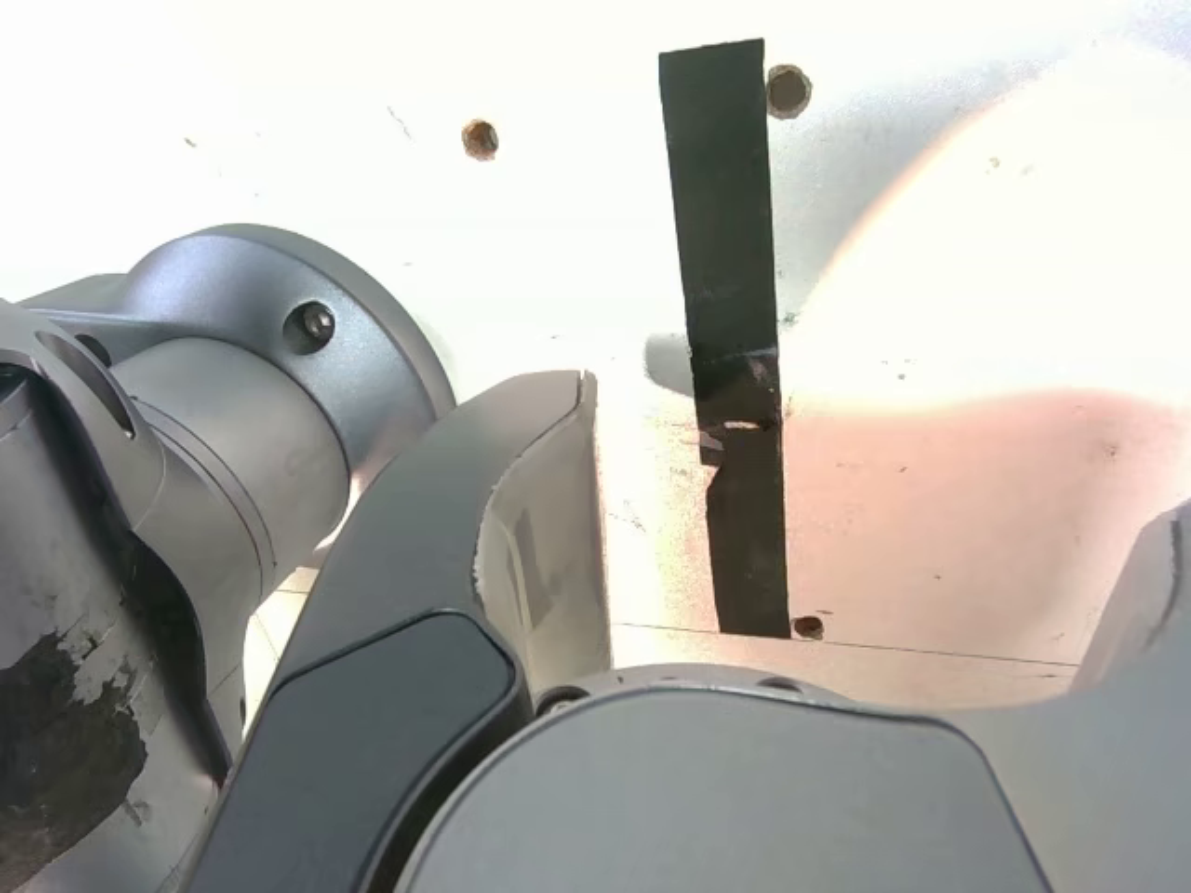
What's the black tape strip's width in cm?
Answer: Width-wise, the black tape strip comes in at 1.9 cm.
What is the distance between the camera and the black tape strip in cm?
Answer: The depth of the black tape strip is 14.3 cm.
